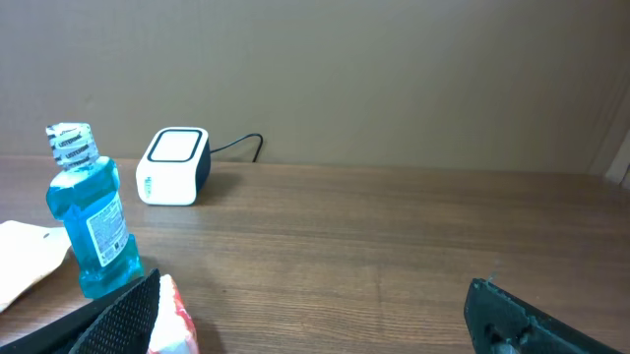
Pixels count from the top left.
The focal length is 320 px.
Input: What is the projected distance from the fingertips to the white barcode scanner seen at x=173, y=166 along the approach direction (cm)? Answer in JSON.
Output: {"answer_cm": 36}
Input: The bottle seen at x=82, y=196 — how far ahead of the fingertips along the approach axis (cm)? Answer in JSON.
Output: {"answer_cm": 17}
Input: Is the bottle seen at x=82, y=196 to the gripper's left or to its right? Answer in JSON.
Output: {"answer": "left"}
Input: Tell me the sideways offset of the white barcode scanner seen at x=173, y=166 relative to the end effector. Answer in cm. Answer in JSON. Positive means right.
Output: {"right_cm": -21}
